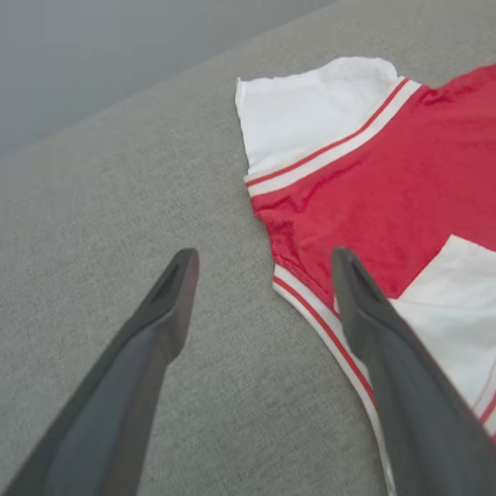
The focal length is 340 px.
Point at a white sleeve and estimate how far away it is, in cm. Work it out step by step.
Position in the image: (304, 109)
Endpoints: (241, 127), (387, 95)
Span in pixels = √((387 − 241)² + (127 − 95)²) = 149 px
Actual span ≈ 12.0 cm
Depth = focal length × actual span ÷ span in pixels = 340 × 12.0 ÷ 149 = 27.4 cm
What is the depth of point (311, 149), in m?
0.253
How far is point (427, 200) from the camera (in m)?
0.227
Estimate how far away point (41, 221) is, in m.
0.271
